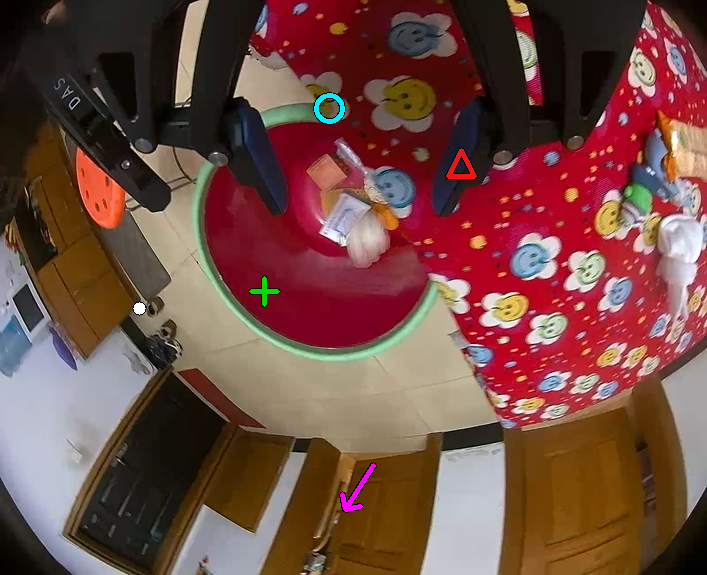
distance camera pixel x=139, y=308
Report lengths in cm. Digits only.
146
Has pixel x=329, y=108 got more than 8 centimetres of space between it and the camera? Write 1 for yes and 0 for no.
1
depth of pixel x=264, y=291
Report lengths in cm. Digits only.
32
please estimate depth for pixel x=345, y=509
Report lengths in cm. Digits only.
150
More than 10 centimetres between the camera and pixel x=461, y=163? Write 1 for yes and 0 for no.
0
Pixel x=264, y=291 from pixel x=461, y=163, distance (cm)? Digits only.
28
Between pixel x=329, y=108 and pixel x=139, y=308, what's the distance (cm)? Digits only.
204
